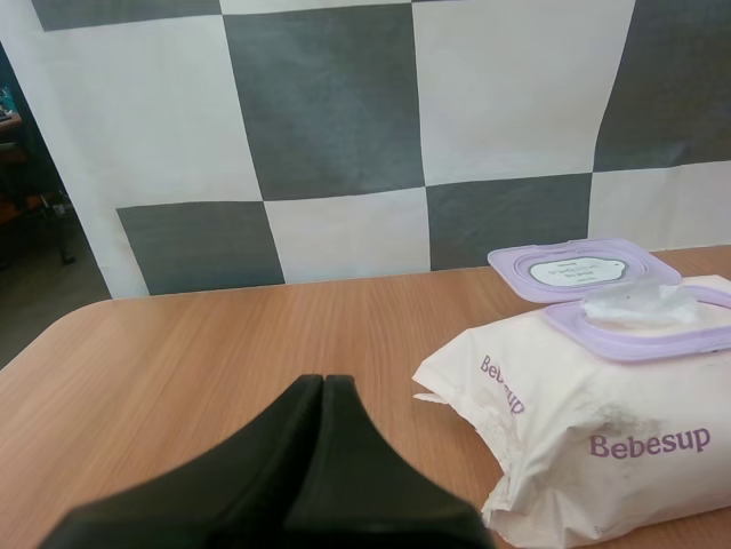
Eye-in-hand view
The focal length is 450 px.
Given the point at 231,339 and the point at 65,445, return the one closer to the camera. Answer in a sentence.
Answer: Comparing the point at 231,339 and the point at 65,445, the smaller distance from the camera belongs to the point at 65,445.
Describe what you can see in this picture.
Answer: A pale pack of wipes with a purple plastic lid sits on the right side of a wooden surface, with its lid open and a wipe sticking out. A large checkered sheet in dark grey and white hangs behind it. The dark shape of a gripper shows at the bottom of the view.
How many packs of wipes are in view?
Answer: There is one pack of wipes.
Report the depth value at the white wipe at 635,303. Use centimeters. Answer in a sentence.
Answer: The white wipe at 635,303 has a depth from the camera of 22.6 cm.
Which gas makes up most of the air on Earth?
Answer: Nitrogen
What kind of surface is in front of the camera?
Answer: It is a tabletop with a light brown wood-grain finish.
